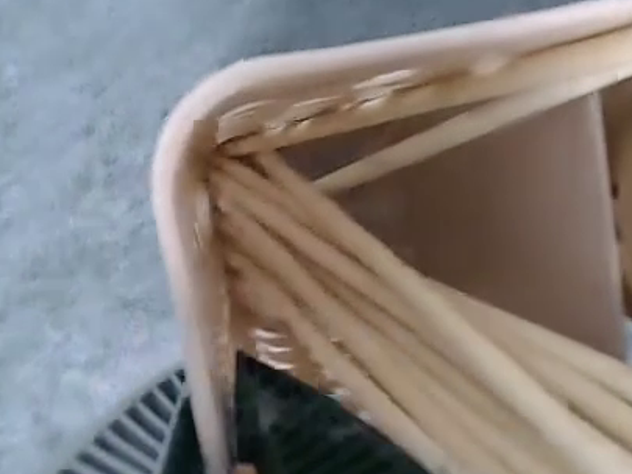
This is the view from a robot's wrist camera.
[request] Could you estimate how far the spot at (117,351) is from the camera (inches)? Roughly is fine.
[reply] Approx. 10 in.
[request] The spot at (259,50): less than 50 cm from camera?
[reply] Yes.
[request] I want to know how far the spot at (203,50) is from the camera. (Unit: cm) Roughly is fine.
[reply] Approx. 24 cm.
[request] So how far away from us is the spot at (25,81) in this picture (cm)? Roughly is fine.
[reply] Approx. 24 cm.
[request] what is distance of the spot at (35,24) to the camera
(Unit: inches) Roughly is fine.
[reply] Approx. 9 in.
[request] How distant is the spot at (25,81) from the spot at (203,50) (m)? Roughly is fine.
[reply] Approx. 0.06 m.
